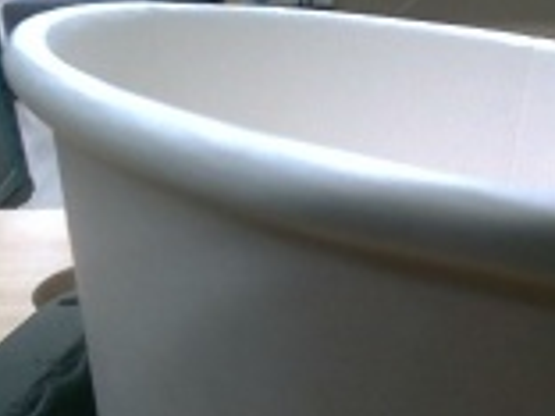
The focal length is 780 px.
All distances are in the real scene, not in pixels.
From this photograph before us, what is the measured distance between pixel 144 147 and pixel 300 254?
0.038 feet

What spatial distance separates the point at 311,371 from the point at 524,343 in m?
0.01

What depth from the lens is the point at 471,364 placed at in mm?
42

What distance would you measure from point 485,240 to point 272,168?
12 mm

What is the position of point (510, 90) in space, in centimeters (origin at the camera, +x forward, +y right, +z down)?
(12.0, 3.7, -1.9)

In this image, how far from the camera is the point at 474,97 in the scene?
0.12 meters

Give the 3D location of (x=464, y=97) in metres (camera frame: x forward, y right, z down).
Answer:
(0.123, 0.030, -0.018)

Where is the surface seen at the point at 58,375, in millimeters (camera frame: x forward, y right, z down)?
(74, -20, 15)

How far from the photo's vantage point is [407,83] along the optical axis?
12.1cm

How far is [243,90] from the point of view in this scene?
10.8 centimetres

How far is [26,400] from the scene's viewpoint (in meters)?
0.07

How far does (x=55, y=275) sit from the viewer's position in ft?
1.08

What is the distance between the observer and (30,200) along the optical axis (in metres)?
2.12

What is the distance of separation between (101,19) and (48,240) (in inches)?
11.55

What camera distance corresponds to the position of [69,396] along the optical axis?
73 millimetres

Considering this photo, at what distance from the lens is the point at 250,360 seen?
4.8cm
